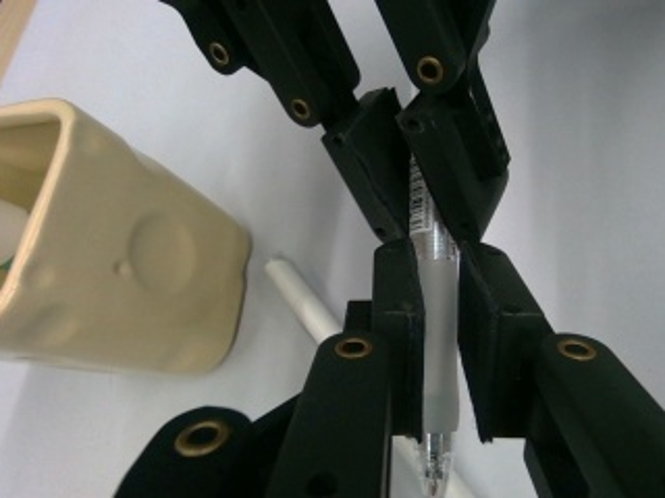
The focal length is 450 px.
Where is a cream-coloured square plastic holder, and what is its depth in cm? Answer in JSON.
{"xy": [117, 297], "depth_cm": 15.4}
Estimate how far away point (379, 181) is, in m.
0.11
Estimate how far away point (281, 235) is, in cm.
24.0
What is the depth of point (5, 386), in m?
0.25
